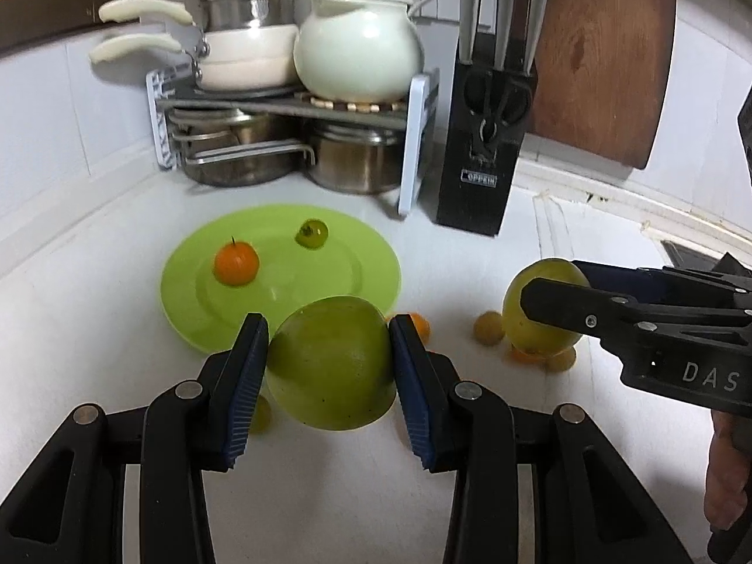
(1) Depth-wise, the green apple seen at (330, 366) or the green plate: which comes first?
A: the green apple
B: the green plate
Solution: A
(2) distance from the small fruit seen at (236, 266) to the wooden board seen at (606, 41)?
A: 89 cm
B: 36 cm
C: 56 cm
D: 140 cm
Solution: C
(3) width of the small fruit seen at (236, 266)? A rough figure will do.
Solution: 4 cm
